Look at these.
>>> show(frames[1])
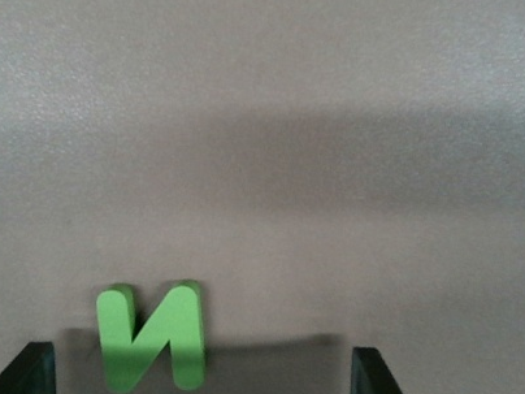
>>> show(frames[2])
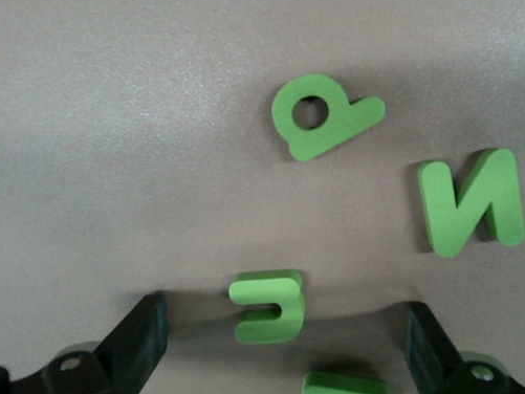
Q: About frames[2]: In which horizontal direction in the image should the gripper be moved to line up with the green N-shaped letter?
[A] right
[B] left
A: A
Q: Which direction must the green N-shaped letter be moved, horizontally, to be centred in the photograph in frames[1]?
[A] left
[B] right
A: B
